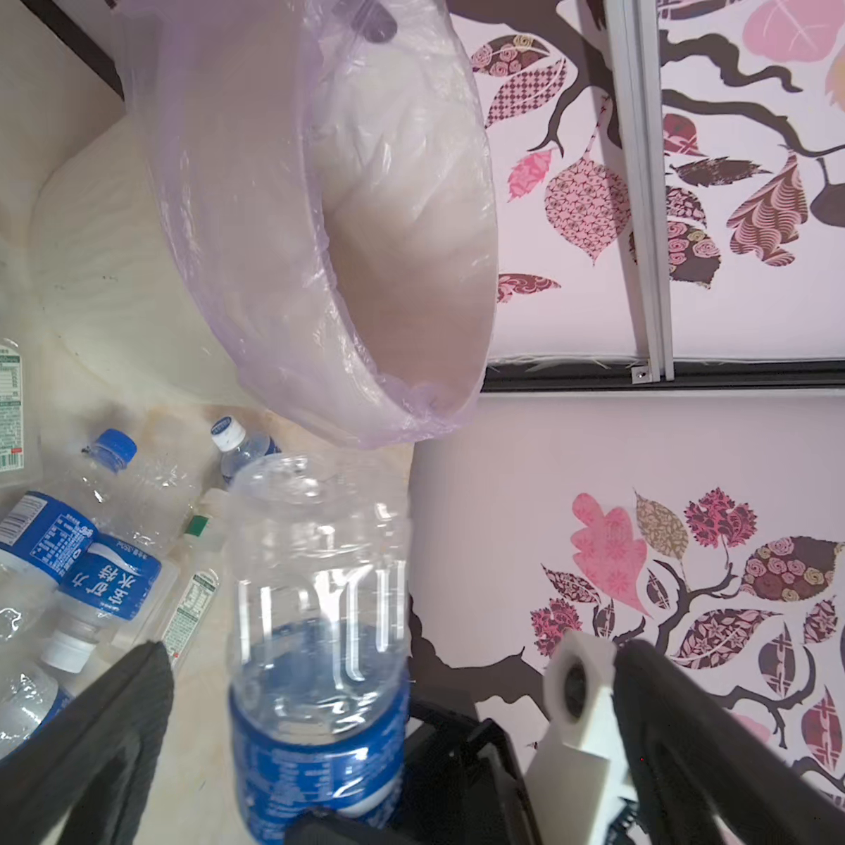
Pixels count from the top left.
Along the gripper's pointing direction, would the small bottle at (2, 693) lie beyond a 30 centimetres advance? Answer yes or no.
No.
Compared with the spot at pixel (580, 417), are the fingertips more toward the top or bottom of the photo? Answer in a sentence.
The fingertips are closer to the bottom edge than the spot at pixel (580, 417).
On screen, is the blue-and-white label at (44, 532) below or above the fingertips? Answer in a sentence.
In the picture, the blue-and-white label at (44, 532) is above the fingertips.
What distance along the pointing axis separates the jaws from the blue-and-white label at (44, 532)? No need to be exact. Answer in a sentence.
The blue-and-white label at (44, 532) lies ahead of the gripper tips, along the gripper axis, by 20 centimetres.
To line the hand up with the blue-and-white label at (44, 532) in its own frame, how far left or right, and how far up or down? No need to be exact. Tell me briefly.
Go 24 centimetres to the left and 14 centimetres down.
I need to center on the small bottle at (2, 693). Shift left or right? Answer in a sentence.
Measured against the claw, the small bottle at (2, 693) lies left.
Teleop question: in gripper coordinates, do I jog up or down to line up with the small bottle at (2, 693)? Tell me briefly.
It's down.
